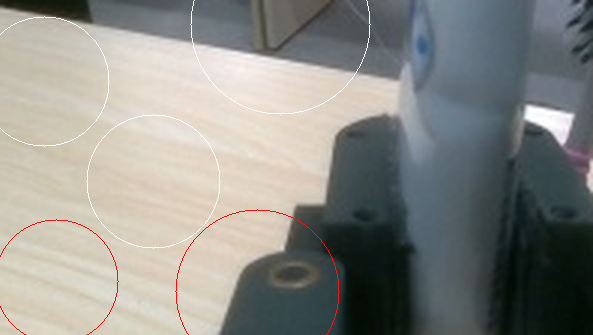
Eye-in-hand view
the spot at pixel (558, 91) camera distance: 1691 mm.
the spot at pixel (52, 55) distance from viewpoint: 507 mm.
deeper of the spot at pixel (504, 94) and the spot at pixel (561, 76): The spot at pixel (561, 76).
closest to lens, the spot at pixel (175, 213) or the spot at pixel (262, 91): The spot at pixel (175, 213).
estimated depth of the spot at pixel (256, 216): 343 mm.
